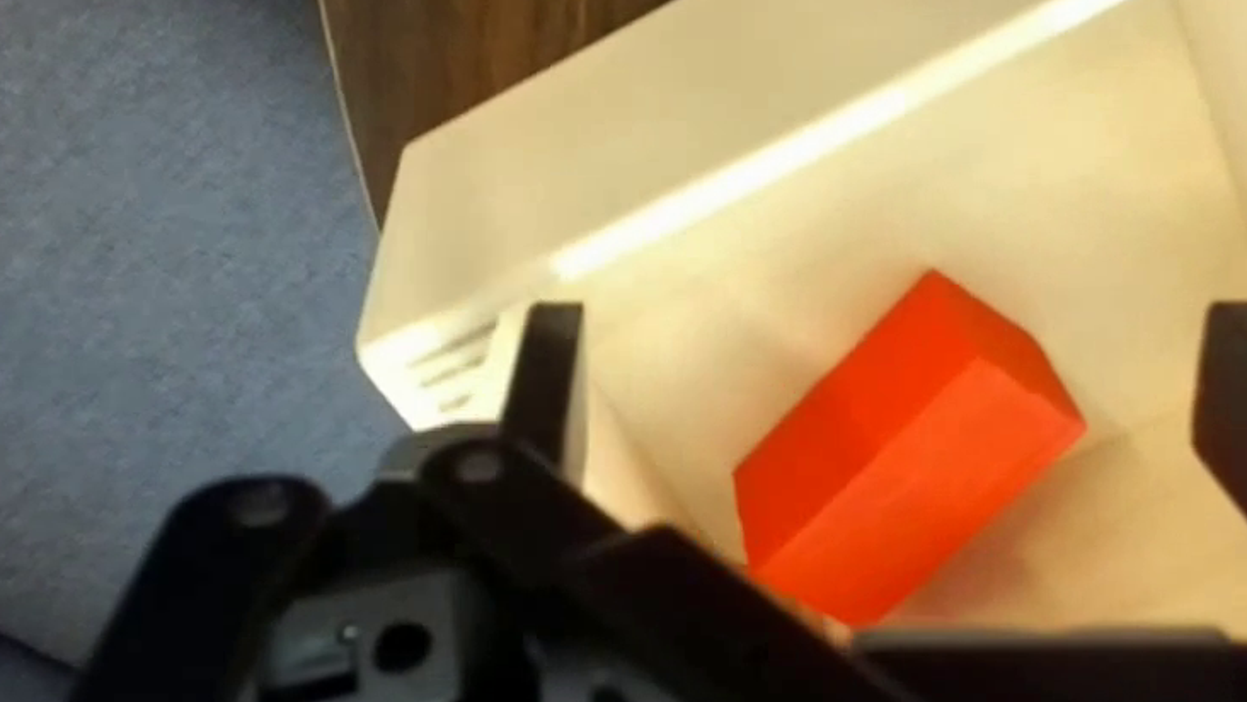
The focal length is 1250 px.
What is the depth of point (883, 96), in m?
0.149
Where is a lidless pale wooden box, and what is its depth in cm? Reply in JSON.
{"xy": [1034, 84], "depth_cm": 21.6}
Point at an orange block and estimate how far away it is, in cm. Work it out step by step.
Pixel: (927, 430)
Edges: (817, 381), (971, 535)
Span in pixels = √((971 − 817)² + (535 − 381)²) = 218 px
True span ≈ 3.9 cm
Depth = focal length × true span / span in pixels = 1250 × 3.9 / 218 = 22.4 cm
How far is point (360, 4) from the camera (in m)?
0.200
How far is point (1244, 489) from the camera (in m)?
0.150
